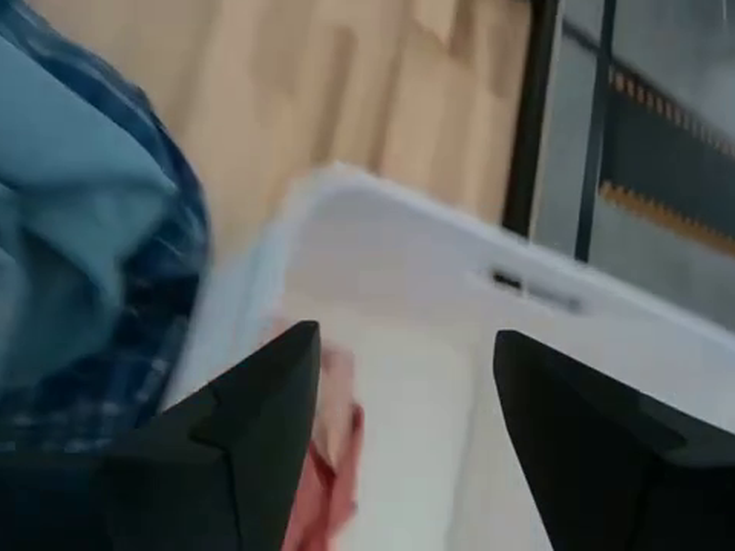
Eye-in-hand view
Prompt: I need to know whether the plaid garment at (x=160, y=291) is less than 0.1m from the hand's fingertips.
Response: no

